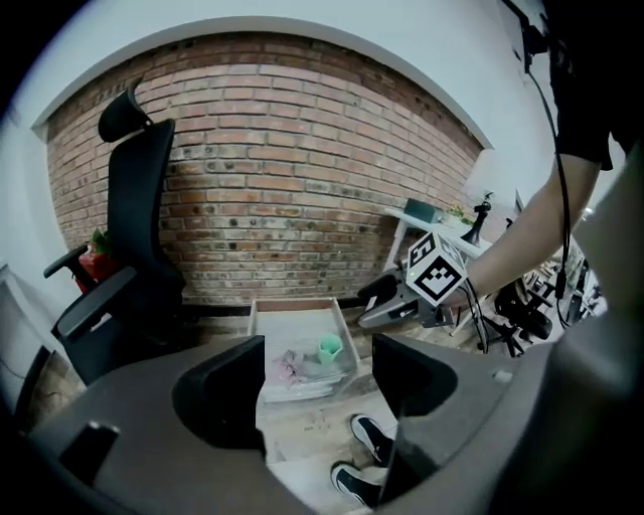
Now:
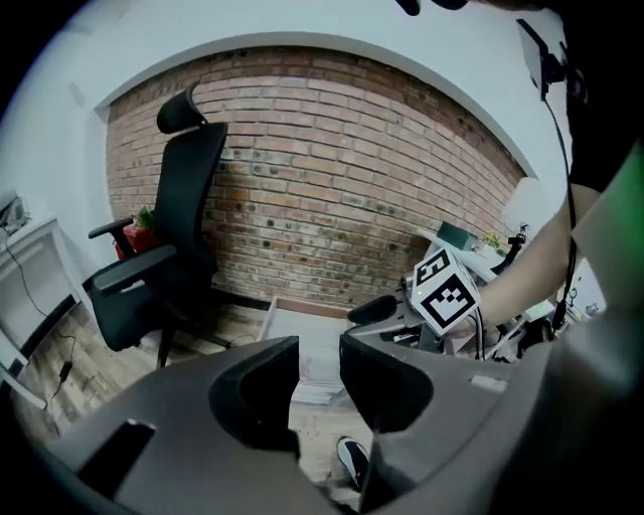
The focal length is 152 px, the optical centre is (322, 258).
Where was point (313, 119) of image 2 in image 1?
[267, 106]
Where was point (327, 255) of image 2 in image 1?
[299, 247]
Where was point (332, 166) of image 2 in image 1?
[292, 153]
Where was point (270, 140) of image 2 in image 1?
[222, 133]
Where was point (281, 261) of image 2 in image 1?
[251, 261]
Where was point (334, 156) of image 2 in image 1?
[293, 143]
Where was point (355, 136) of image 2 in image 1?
[313, 120]
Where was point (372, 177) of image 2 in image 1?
[334, 161]
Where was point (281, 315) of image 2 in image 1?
[263, 317]
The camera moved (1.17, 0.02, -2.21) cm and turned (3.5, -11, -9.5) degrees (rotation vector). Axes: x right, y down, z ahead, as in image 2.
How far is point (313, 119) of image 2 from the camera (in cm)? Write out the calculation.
In image 1: (267, 106)
Lens distortion: too large to triangulate
Depth by eye ≈ 50.5 cm
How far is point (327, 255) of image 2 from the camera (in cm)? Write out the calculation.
In image 1: (299, 247)
Lens distortion: small
Without the rotation = (299, 247) rotated by (-3.5, 11, 9.5) degrees = (330, 255)
Disparity in x = 330 - 327 = 3 px, too small to triangulate
Depth by eye ≈ 80.7 cm
